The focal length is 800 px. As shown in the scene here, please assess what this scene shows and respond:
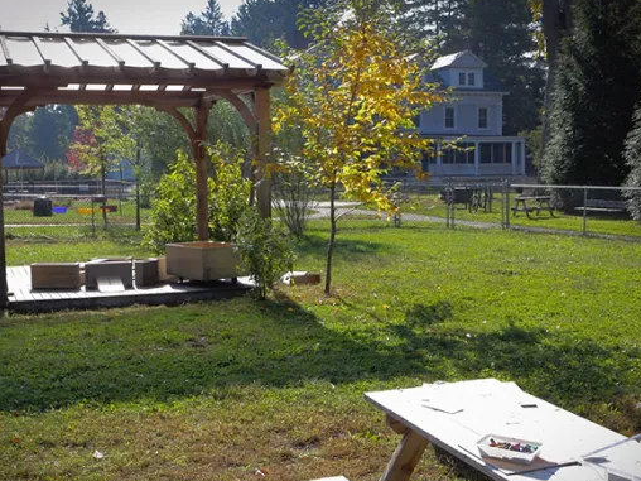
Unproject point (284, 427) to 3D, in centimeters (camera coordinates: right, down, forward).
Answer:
(-25, 129, 554)

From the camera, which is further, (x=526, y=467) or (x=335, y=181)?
(x=335, y=181)

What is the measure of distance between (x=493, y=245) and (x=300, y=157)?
777 cm

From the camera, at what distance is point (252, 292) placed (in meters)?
10.8

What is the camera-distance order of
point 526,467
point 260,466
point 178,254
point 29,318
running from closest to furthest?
point 526,467 → point 260,466 → point 29,318 → point 178,254

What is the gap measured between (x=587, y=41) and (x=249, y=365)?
895 inches

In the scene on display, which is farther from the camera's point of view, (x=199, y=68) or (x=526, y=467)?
(x=199, y=68)

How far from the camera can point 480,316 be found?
371 inches

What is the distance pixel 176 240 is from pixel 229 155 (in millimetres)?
1795

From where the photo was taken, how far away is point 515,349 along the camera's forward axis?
7.74 meters

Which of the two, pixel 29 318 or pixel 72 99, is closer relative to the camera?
pixel 29 318

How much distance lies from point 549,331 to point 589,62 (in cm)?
2018

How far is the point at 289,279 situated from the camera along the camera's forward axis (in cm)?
1187

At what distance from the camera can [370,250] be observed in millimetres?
16705

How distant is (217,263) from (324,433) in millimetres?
5661

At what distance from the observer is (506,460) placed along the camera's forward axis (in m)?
3.09

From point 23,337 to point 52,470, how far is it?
3815 mm

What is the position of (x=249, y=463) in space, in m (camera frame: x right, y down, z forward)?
(-0.44, 1.37, 4.90)

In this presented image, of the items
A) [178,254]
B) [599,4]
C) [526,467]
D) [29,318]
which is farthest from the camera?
[599,4]

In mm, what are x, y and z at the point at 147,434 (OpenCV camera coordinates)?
(-1164, 1304, 5360)

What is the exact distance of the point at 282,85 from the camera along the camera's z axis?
35.4 ft

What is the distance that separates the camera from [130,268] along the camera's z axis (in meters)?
10.9

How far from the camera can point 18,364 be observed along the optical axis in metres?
7.17
